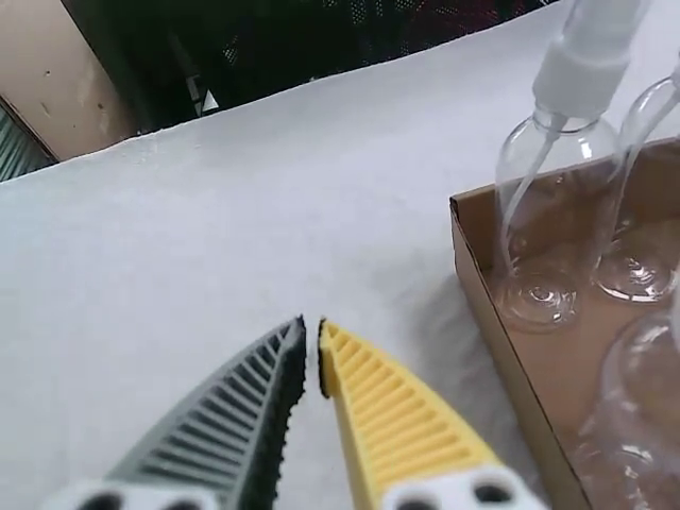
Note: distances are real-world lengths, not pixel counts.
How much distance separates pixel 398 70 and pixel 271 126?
0.124 metres

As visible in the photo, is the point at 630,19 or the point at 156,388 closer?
the point at 630,19

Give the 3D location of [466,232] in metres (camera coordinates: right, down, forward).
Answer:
(0.058, -0.010, 0.220)

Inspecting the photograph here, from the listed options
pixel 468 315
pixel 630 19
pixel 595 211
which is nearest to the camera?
pixel 630 19

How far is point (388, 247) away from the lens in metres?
0.279

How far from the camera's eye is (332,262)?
27.9 cm

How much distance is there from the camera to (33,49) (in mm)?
829

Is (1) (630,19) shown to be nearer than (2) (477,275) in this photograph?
Yes

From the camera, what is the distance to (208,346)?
254 millimetres

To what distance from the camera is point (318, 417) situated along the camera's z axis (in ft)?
0.699

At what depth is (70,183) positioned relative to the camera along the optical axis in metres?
0.408

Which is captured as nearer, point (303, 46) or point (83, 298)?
point (83, 298)

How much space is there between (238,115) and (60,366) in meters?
0.255

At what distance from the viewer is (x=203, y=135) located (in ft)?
1.371

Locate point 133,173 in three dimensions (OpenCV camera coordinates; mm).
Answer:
(-172, -66, 398)

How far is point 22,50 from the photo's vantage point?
80.0 centimetres

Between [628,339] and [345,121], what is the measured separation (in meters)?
0.258

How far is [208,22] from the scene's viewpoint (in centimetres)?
47.1

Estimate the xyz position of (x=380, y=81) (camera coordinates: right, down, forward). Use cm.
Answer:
(3.5, -15.0, 41.7)

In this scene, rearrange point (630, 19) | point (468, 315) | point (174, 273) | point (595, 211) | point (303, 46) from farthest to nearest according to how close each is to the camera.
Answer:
point (303, 46) > point (174, 273) > point (468, 315) > point (595, 211) > point (630, 19)

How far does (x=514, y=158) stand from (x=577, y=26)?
48 millimetres

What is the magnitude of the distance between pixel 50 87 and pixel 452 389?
925 mm

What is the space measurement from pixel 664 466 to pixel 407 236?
0.160 meters
